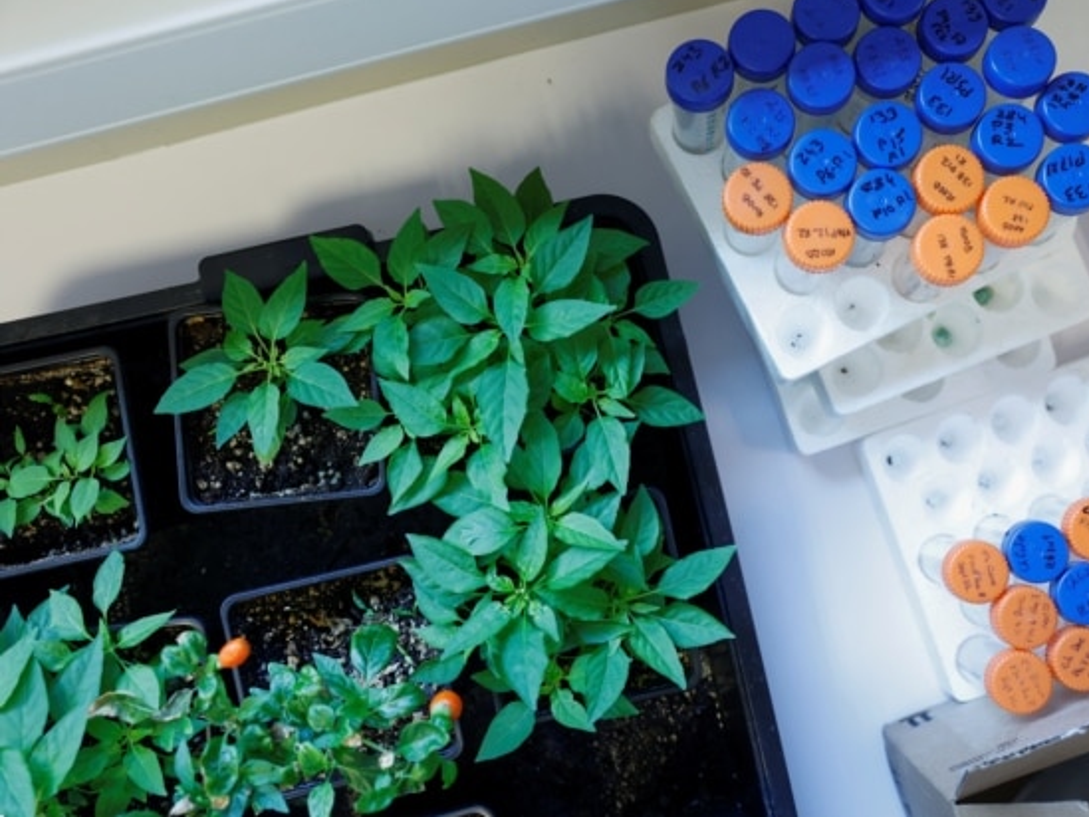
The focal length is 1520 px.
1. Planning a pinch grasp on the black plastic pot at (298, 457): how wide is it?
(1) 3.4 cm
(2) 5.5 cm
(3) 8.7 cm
3
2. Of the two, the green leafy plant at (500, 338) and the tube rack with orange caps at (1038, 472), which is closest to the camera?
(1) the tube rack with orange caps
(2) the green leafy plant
2
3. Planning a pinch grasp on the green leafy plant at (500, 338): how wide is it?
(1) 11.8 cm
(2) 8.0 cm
1
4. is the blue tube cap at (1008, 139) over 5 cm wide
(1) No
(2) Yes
1
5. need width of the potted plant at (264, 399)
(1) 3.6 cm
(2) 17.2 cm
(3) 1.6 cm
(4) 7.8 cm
4
